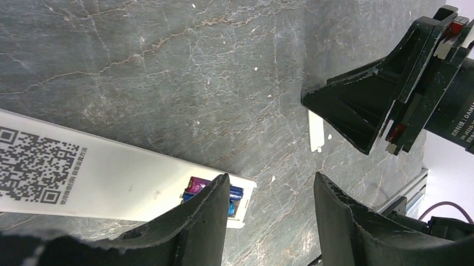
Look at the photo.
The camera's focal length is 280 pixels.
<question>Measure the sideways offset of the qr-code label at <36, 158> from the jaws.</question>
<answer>89mm to the left</answer>
